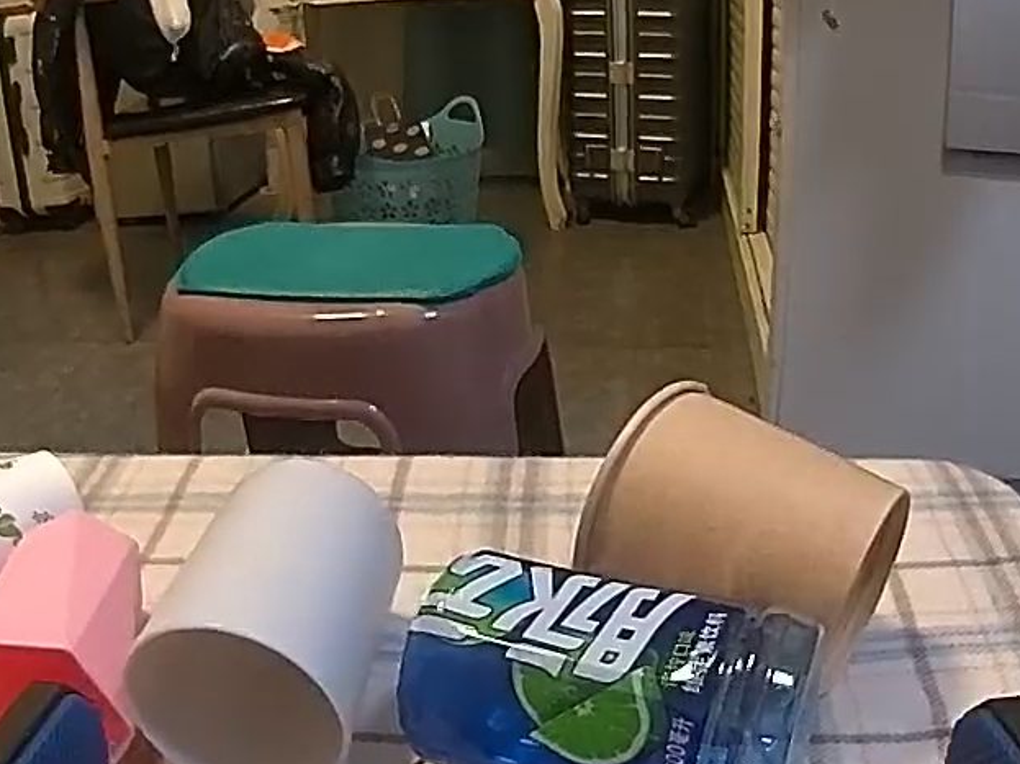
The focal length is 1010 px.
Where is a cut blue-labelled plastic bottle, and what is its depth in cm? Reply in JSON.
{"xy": [627, 696], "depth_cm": 25.0}
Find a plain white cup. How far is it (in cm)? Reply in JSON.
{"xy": [246, 674], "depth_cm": 27.4}
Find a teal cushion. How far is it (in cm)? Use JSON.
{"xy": [282, 260], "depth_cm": 88.6}
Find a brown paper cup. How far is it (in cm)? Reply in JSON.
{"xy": [717, 504], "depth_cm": 31.0}
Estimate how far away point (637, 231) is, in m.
2.407
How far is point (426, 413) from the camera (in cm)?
80.2
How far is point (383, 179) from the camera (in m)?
1.932
